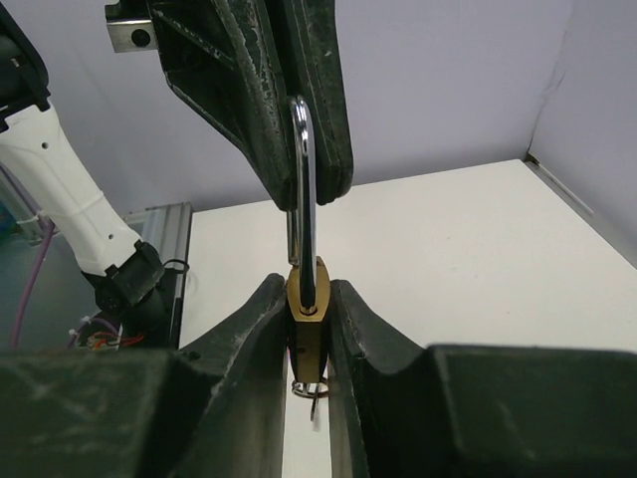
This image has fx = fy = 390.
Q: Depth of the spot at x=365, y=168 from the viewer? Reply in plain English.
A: Measured from the camera, the spot at x=365, y=168 is 0.823 metres away.
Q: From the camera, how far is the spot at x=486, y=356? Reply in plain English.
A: The z-distance from the camera to the spot at x=486, y=356 is 0.033 metres.
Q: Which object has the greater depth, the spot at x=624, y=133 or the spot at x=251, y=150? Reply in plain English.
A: Of the spot at x=624, y=133 and the spot at x=251, y=150, the more remote from the camera is the spot at x=624, y=133.
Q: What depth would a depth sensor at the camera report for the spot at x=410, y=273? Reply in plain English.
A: The spot at x=410, y=273 is at a depth of 0.620 metres.
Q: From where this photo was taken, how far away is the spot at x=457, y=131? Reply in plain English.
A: The z-distance from the camera to the spot at x=457, y=131 is 0.795 metres.
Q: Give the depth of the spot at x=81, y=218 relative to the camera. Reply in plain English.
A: The camera sees the spot at x=81, y=218 at a depth of 0.433 metres.
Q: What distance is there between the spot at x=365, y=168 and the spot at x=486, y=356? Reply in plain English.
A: As the crow flies, the spot at x=365, y=168 to the spot at x=486, y=356 is 0.809 metres.
